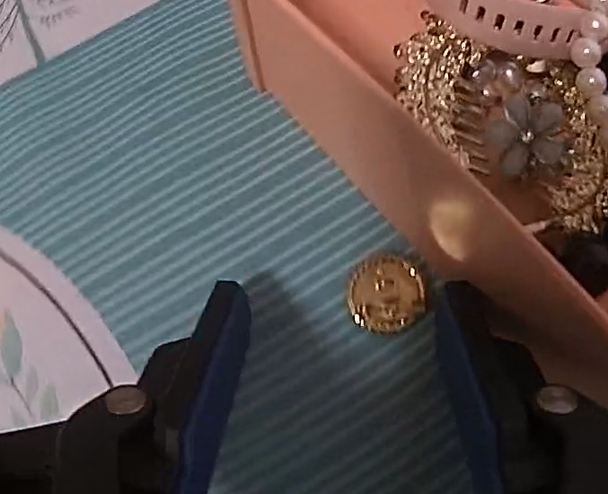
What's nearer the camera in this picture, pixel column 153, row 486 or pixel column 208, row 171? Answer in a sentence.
Depth-wise, of pixel column 153, row 486 and pixel column 208, row 171, the nearer is pixel column 153, row 486.
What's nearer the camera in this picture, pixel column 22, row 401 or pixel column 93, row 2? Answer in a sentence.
Depth-wise, of pixel column 22, row 401 and pixel column 93, row 2, the nearer is pixel column 22, row 401.
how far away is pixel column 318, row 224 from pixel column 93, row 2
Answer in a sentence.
The distance from pixel column 93, row 2 to pixel column 318, row 224 is 12.4 cm.
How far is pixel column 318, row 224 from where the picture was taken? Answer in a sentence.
The depth of pixel column 318, row 224 is 14.4 cm.
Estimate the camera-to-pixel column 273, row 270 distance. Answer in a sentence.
In camera coordinates, pixel column 273, row 270 has a depth of 14.0 cm.
